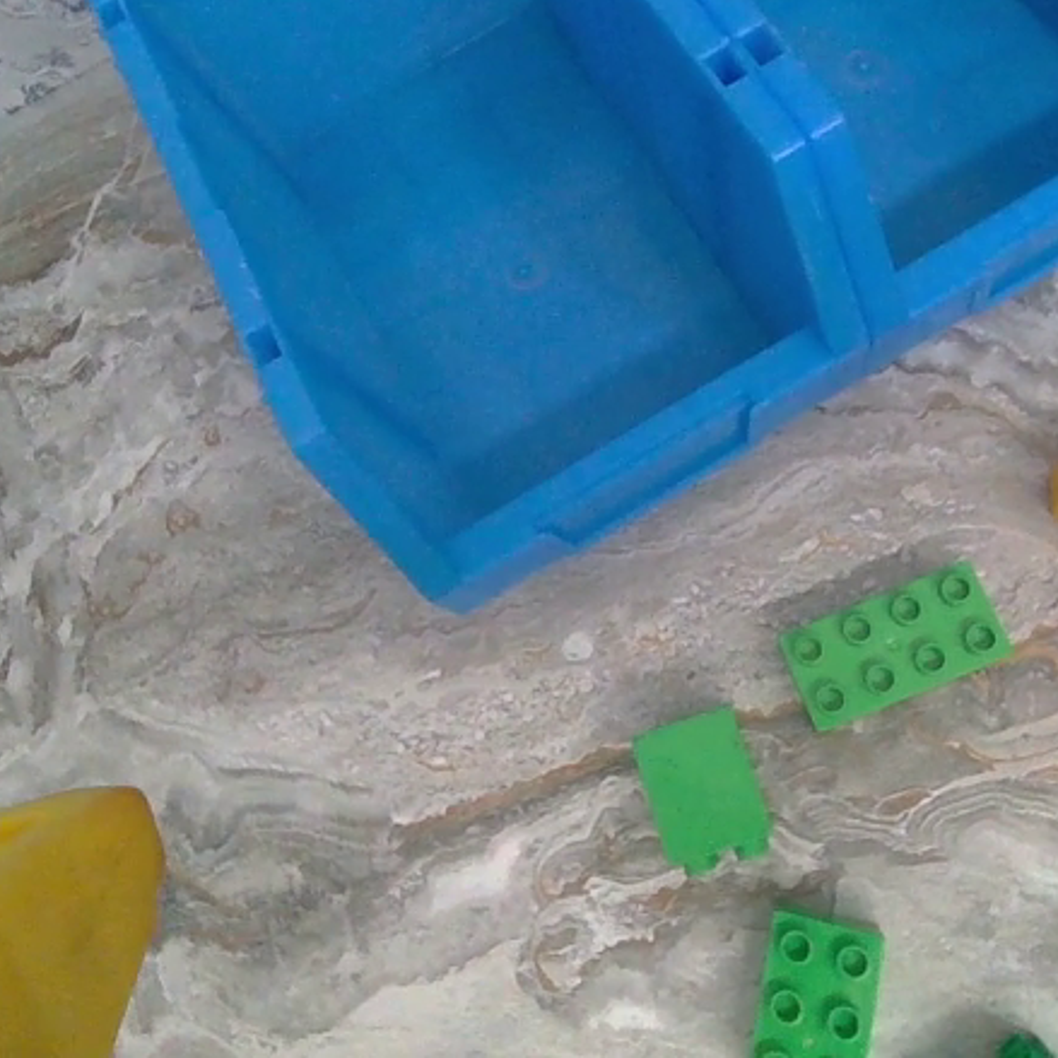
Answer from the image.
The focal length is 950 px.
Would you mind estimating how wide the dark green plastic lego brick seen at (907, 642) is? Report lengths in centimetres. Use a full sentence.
Edge to edge, the dark green plastic lego brick seen at (907, 642) spans 3.1 centimetres.

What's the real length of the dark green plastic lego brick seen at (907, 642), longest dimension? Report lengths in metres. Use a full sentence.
A ruler laid along the dark green plastic lego brick seen at (907, 642) would read about 0.063 metres.

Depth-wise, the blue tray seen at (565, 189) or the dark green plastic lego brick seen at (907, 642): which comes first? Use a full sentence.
In this photo, of the blue tray seen at (565, 189) and the dark green plastic lego brick seen at (907, 642), the one closer to the camera is the dark green plastic lego brick.

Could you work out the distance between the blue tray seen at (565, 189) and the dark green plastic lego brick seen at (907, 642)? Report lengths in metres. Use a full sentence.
A straight line from the blue tray seen at (565, 189) to the dark green plastic lego brick seen at (907, 642) would be 0.213 metres long.

